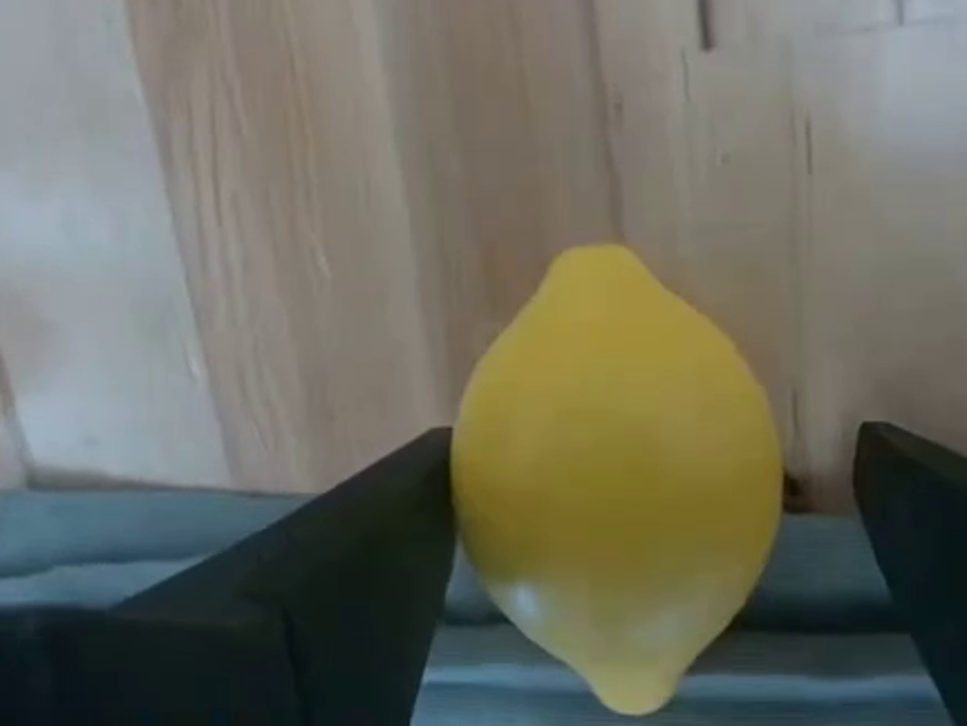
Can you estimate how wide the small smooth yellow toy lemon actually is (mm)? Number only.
47
